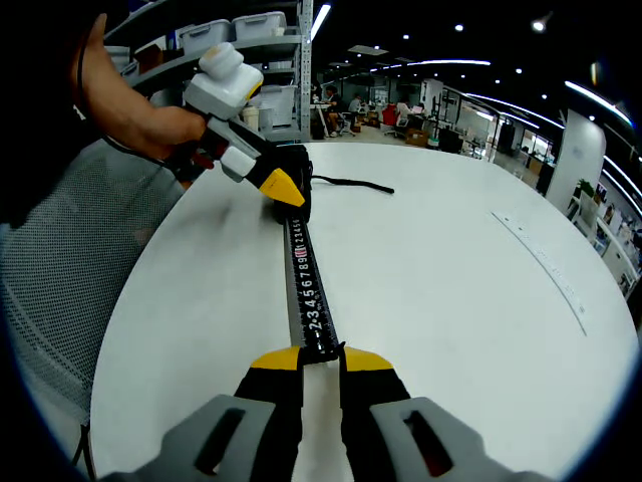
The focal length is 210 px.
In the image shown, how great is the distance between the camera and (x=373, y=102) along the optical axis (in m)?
4.90

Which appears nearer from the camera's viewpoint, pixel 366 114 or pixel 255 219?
pixel 255 219

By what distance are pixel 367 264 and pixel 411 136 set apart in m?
4.76

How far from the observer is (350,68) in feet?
14.58

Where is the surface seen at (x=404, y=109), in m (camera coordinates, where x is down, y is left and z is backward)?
(-3.144, -1.845, -3.849)

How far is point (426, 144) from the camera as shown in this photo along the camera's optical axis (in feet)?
12.64

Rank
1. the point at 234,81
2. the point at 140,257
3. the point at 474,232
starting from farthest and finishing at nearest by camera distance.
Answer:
the point at 474,232, the point at 140,257, the point at 234,81

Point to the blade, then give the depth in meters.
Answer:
(303, 286), 0.161 meters

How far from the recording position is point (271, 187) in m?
0.21

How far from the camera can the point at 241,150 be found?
6.89 inches

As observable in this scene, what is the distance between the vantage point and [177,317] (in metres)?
0.15

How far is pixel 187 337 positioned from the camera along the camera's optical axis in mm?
134

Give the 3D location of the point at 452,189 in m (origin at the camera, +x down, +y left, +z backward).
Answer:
(-0.122, -0.268, -0.371)

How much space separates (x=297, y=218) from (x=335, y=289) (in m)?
0.10

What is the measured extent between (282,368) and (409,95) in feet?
22.56

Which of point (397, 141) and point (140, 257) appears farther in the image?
point (397, 141)

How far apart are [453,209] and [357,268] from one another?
0.23 meters

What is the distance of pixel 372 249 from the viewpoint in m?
0.22
